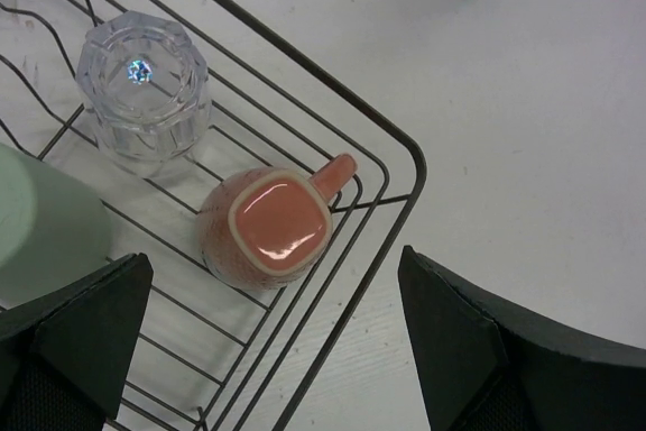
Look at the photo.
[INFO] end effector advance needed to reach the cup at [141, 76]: 12.0 centimetres
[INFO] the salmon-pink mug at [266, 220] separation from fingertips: 7.2 centimetres
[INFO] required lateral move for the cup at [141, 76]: left
